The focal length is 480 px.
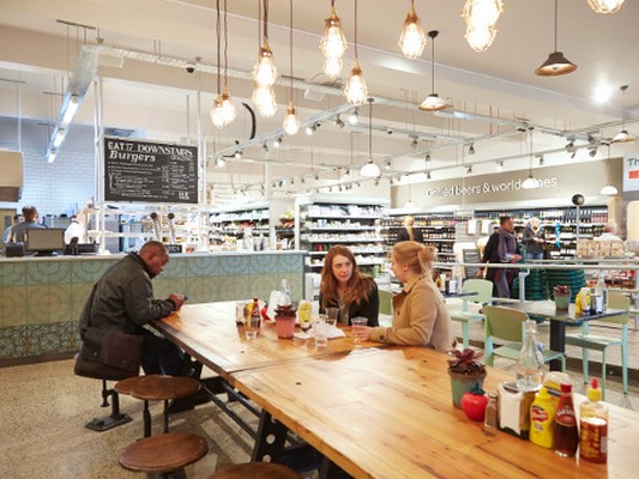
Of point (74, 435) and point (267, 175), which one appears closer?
point (74, 435)

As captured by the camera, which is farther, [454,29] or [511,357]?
[454,29]

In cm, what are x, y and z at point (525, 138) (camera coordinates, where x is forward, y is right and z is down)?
(1273, 554, -272)

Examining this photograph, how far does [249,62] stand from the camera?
787cm

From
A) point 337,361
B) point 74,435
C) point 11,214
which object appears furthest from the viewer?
point 11,214

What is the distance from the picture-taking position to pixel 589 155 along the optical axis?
445 inches

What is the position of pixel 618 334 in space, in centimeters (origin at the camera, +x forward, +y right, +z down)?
(575, 364, 116)

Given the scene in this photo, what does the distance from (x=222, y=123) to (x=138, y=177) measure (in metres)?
3.40

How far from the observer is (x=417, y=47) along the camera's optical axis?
282cm

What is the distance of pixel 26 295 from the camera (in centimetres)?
526

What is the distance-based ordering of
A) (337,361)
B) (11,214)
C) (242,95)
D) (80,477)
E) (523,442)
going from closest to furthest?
(523,442)
(337,361)
(80,477)
(242,95)
(11,214)

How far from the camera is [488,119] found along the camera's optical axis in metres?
9.09

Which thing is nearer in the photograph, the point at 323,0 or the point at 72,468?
the point at 72,468

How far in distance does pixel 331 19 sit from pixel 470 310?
5.90 meters

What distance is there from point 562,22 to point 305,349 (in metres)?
5.39

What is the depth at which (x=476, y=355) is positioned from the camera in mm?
1671

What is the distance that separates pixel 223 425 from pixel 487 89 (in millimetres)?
6745

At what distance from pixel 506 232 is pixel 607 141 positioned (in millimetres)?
5043

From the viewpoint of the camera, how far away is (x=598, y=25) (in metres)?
5.74

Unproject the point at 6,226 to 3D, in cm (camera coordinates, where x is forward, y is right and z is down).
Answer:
(1239, -799, -32)

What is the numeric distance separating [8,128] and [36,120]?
1.66 meters

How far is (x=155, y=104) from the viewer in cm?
1047

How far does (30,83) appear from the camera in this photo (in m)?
9.10
